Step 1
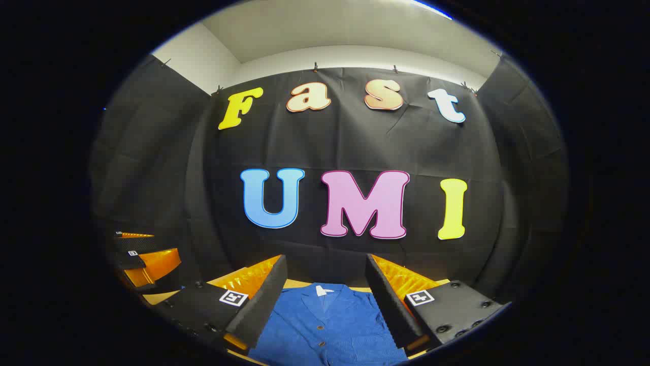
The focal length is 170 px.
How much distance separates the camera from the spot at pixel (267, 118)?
0.755 m
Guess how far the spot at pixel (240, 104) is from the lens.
0.761 m
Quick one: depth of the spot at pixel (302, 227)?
0.685 m
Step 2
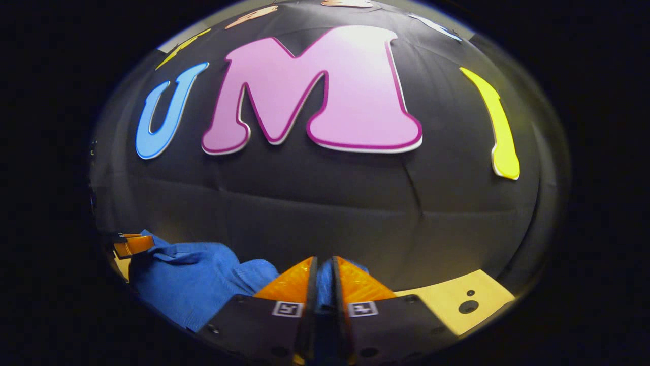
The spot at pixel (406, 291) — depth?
0.235 m
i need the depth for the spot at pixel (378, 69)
0.156 m
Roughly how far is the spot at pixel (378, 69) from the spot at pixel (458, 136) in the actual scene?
0.154 m
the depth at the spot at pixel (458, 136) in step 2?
0.165 m
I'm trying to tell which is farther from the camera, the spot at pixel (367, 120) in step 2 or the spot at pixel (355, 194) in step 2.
the spot at pixel (355, 194) in step 2
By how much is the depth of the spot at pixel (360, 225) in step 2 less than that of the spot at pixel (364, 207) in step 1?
0.410 m
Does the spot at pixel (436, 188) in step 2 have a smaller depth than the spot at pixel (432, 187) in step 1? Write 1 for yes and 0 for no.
1
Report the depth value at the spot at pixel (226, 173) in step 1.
0.734 m
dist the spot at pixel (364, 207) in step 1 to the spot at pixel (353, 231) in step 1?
0.119 m
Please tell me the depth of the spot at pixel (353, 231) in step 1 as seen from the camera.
0.635 m
